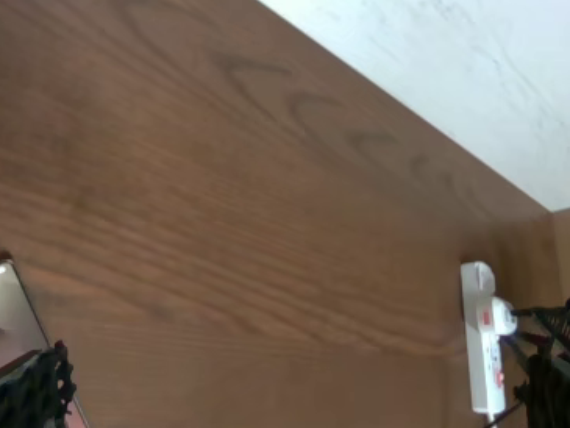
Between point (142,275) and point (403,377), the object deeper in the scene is point (403,377).
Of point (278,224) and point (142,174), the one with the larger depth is point (278,224).
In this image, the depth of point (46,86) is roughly 37.0 cm.
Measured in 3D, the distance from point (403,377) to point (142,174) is 38.2 cm.
